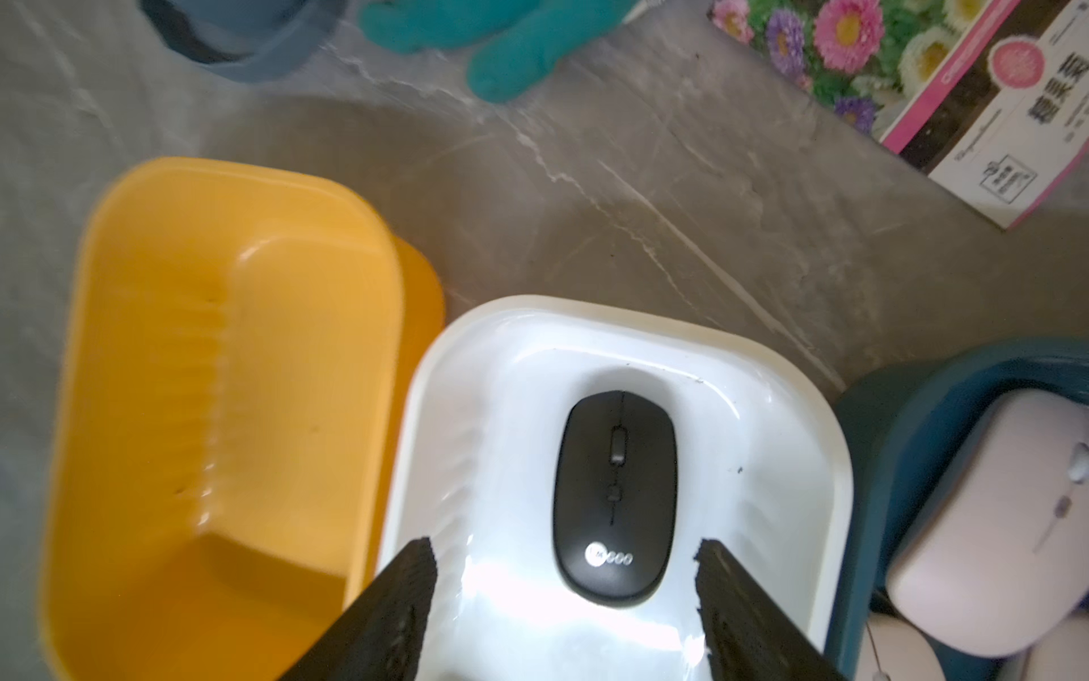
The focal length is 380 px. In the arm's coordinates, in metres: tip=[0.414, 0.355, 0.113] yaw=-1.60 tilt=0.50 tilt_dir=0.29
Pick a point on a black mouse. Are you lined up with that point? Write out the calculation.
Black mouse: pixel (614, 502)
Where the gripper would land: (579, 469)
Error right in the picture ≈ 0.014 m
Error up in the picture ≈ -0.011 m
Picture right, in the arm's axes = (cos(yaw), sin(yaw)) = (cos(-1.60), sin(-1.60)) = (-0.029, -1.000)
Picture up, in the arm's axes = (-sin(yaw), cos(yaw)) = (1.000, -0.029)
Move = error right × picture right + error up × picture up = 0.014 × (-0.029, -1.000) + (-0.011) × (1.000, -0.029) = (-0.011, -0.014) m
Goal = tip + move = (0.414, 0.355) + (-0.011, -0.014) = (0.403, 0.341) m
Length of the move = √((-0.011)² + (-0.014)²) = 0.018 m
Lined up (within 0.02 m)? 0.018 < 0.02, so yes
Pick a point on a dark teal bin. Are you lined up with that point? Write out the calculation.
Dark teal bin: pixel (909, 412)
Where the gripper would land: (579, 469)
Error right in the picture ≈ 0.105 m
Error up in the picture ≈ 0.031 m
Picture right, in the arm's axes = (cos(yaw), sin(yaw)) = (cos(-1.60), sin(-1.60)) = (-0.029, -1.000)
Picture up, in the arm's axes = (-sin(yaw), cos(yaw)) = (1.000, -0.029)
Move = error right × picture right + error up × picture up = 0.105 × (-0.029, -1.000) + 0.031 × (1.000, -0.029) = (0.028, -0.106) m
Goal = tip + move = (0.414, 0.355) + (0.028, -0.106) = (0.442, 0.249) m
Length of the move = √(0.028² + (-0.106)²) = 0.110 m
Lined up (within 0.02 m)? 0.110 ≥ 0.02, so no
